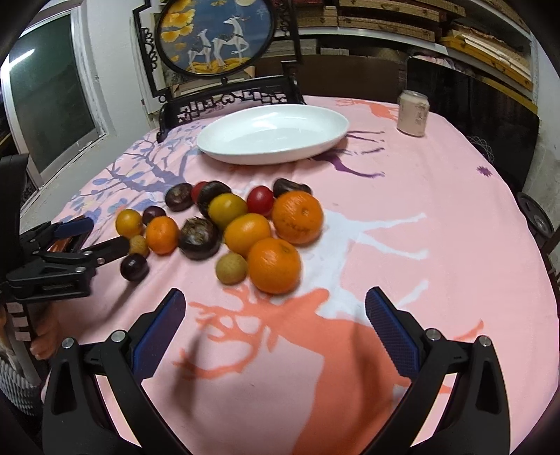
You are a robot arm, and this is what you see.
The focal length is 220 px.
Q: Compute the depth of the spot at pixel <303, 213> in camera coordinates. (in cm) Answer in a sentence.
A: The spot at pixel <303, 213> appears at a camera distance of 17.4 cm.
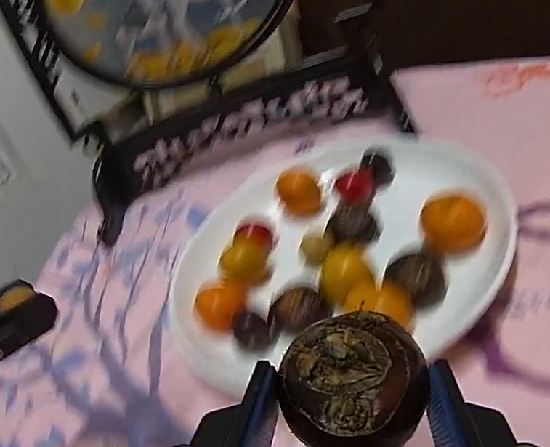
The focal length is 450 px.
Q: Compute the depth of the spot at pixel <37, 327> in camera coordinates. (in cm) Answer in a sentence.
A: The spot at pixel <37, 327> appears at a camera distance of 18.0 cm.
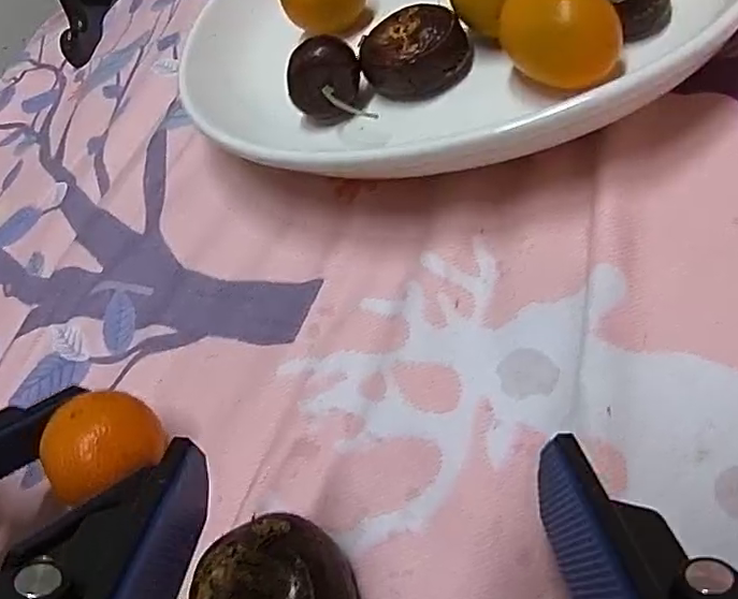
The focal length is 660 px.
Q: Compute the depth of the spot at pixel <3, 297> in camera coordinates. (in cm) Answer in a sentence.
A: The spot at pixel <3, 297> appears at a camera distance of 29.6 cm.
